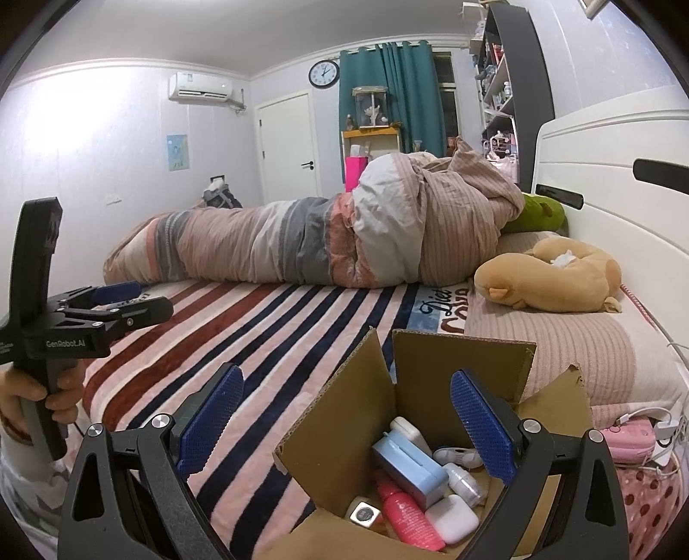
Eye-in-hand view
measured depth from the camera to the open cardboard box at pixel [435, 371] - 23 centimetres
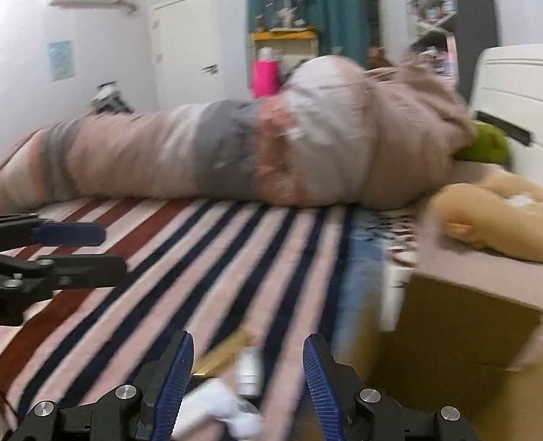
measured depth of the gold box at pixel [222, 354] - 31 centimetres
